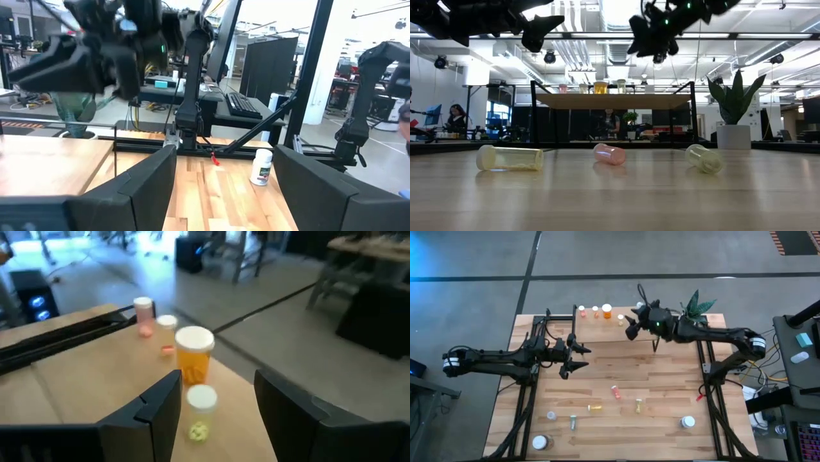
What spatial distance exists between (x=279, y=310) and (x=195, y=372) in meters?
2.569

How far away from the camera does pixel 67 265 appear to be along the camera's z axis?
312.1 centimetres

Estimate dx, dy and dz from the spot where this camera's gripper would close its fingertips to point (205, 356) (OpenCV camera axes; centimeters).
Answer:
(-0.9, -0.5, 12.0)

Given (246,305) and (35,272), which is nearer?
(35,272)

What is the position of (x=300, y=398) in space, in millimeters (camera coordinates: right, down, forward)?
(34, 19, 72)

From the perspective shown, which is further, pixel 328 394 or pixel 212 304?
pixel 212 304

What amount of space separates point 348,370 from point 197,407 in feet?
6.775

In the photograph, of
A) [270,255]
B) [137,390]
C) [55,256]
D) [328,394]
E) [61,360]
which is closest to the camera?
[137,390]

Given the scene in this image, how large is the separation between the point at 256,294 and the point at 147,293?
144.5cm

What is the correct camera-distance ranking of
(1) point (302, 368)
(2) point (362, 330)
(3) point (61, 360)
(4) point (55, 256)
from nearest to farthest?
(3) point (61, 360) < (1) point (302, 368) < (2) point (362, 330) < (4) point (55, 256)

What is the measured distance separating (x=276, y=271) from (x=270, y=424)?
4036mm

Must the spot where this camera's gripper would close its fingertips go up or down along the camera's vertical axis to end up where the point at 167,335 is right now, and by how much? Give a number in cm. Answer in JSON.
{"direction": "up", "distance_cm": 3.0}

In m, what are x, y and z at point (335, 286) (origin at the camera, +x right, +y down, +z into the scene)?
(1.672, -0.731, 2.602)

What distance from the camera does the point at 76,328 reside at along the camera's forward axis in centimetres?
53.6

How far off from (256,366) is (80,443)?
5.837 ft

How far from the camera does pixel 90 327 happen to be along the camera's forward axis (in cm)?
55.1

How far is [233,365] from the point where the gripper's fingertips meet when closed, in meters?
1.653

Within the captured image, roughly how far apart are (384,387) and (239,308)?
5.037ft

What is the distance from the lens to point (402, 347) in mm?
1876

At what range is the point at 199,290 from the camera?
2.821 meters

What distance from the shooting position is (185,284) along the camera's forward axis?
294.1 cm

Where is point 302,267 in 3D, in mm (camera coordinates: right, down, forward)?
(1913, -1481, 3996)

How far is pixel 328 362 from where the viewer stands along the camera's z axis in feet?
6.098

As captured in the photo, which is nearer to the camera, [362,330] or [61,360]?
[61,360]

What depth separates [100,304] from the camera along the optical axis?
230.1 cm

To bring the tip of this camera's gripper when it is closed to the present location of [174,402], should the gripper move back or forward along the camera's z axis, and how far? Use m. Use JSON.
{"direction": "back", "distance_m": 0.026}

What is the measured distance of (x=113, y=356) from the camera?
0.931 feet
